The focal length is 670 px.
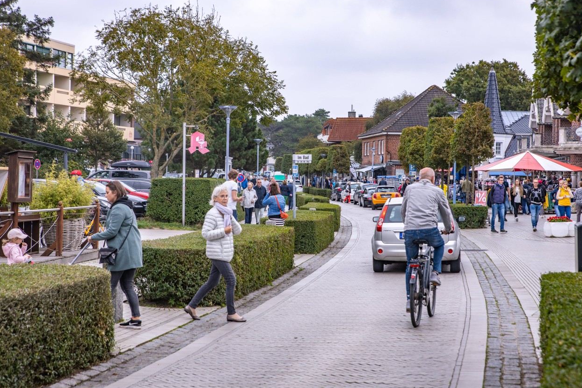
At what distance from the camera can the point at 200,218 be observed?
22331 millimetres

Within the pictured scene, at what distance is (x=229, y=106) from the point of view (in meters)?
31.1

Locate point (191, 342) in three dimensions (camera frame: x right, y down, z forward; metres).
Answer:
(-1.03, 1.53, 6.86)

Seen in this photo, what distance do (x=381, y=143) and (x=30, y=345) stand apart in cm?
6895

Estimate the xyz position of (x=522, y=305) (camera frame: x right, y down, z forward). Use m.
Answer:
(3.08, 1.48, 8.87)

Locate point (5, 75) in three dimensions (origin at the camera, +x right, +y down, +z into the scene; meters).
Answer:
(-14.44, -6.02, 33.81)

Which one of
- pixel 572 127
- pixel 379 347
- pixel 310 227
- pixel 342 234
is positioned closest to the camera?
pixel 379 347

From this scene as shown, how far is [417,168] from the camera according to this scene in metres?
47.5

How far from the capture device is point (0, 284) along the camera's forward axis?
505cm

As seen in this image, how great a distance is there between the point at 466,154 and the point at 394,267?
52.3ft

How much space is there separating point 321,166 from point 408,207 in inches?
2647

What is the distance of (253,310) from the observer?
8737 millimetres

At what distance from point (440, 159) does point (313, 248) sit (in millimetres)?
20690

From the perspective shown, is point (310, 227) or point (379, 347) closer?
point (379, 347)

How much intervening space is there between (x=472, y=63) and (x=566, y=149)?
95.1 feet

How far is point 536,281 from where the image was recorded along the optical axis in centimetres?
1116

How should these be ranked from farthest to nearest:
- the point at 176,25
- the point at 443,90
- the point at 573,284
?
the point at 443,90 > the point at 176,25 > the point at 573,284

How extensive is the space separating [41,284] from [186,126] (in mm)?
25196

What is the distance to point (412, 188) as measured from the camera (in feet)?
26.2

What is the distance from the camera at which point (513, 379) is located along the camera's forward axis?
5.30m

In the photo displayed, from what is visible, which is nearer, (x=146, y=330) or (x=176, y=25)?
(x=146, y=330)

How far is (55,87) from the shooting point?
233 ft

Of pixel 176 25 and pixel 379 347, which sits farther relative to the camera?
pixel 176 25
